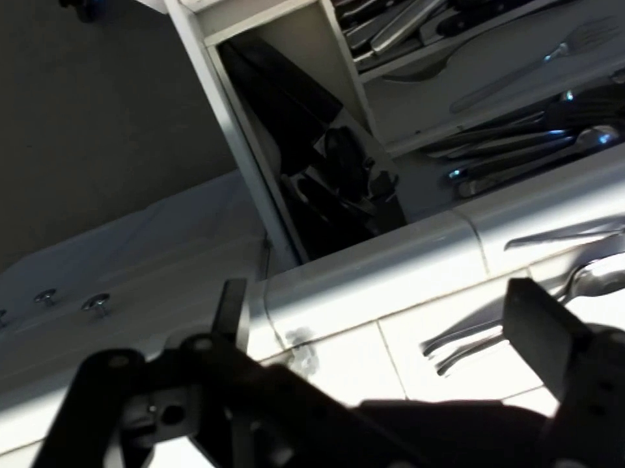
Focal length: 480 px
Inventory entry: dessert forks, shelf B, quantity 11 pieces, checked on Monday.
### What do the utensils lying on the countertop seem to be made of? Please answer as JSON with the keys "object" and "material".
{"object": "utensils on the countertop", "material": "metal"}

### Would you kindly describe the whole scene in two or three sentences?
The view is tilted and shows a pale countertop beside an open drawer divided into compartments. The drawer holds cutlery and some dark items, and a few more utensils lie on the countertop in bright light. Parts of a black robot gripper are visible along the bottom.

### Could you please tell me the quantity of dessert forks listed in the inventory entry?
11 pieces

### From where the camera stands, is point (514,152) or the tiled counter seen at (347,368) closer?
The tiled counter seen at (347,368).

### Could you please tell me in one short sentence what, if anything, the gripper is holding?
The gripper doesn't appear to be holding anything.

